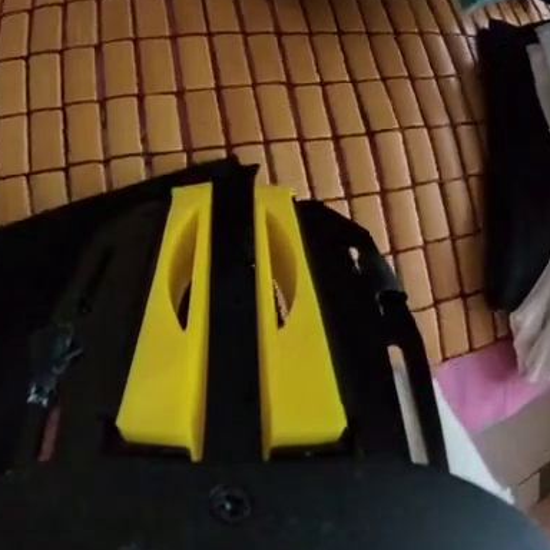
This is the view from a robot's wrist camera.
In the depth comparison of the spot at pixel (x=78, y=400) and the spot at pixel (x=23, y=214), the closer one is the spot at pixel (x=78, y=400).
The spot at pixel (x=544, y=338) is at a depth of 26 centimetres.
The z-distance from the camera to the spot at pixel (x=320, y=62) is 25 centimetres.
The vector from the spot at pixel (x=544, y=338) to the spot at pixel (x=78, y=400) has a length of 30 centimetres.
Of the two, the spot at pixel (x=517, y=212) and the spot at pixel (x=111, y=22), the farther is the spot at pixel (x=517, y=212).
